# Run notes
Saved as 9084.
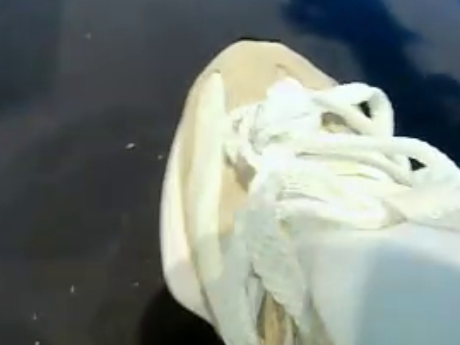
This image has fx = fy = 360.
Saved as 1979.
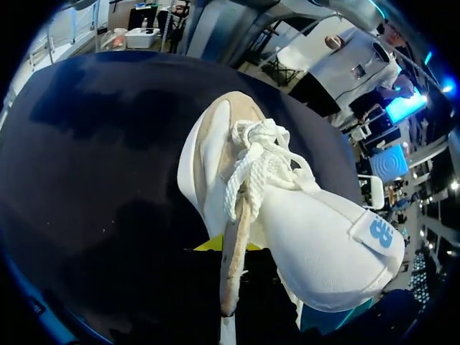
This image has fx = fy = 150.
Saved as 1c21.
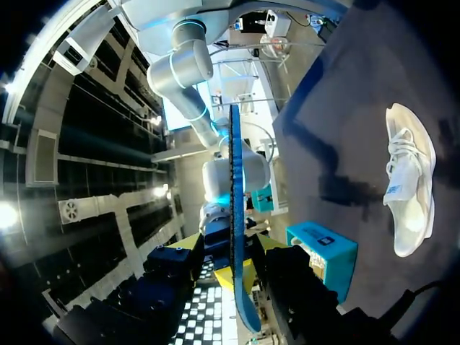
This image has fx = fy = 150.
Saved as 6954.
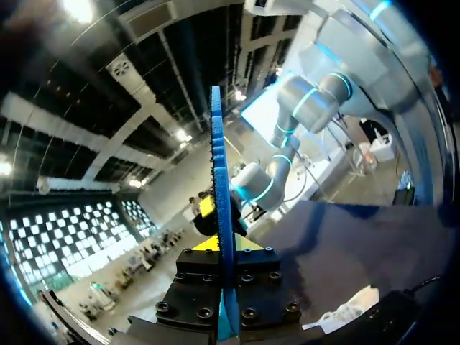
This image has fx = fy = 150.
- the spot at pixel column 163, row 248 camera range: 739 centimetres
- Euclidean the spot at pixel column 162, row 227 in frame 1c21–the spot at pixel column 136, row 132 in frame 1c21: 469 centimetres
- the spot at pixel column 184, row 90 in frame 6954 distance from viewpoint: 545 centimetres
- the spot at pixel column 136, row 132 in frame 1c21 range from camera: 536 centimetres
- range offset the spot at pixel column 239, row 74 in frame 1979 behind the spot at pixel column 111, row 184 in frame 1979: 20 centimetres
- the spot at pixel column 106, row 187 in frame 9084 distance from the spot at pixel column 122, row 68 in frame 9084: 10 centimetres
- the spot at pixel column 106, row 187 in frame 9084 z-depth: 20 centimetres
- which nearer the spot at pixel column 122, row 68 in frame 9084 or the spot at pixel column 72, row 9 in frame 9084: the spot at pixel column 122, row 68 in frame 9084
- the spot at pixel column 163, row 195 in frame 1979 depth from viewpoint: 21 centimetres
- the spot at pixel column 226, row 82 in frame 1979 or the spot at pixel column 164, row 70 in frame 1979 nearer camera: the spot at pixel column 164, row 70 in frame 1979
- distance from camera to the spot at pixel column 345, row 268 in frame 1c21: 32 centimetres
